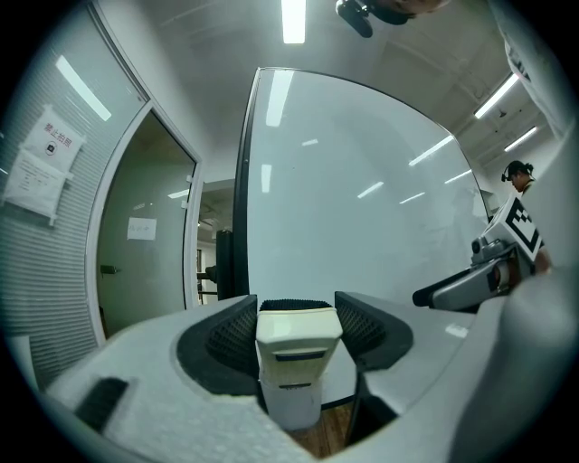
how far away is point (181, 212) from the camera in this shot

Maybe 1218 mm.

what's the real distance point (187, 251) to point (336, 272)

Straight line: 1555 mm.

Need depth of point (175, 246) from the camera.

It's about 1108 mm away.

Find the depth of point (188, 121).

About 1077 mm from the camera.

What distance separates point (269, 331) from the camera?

Around 60 mm.

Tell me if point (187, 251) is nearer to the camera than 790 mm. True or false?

false

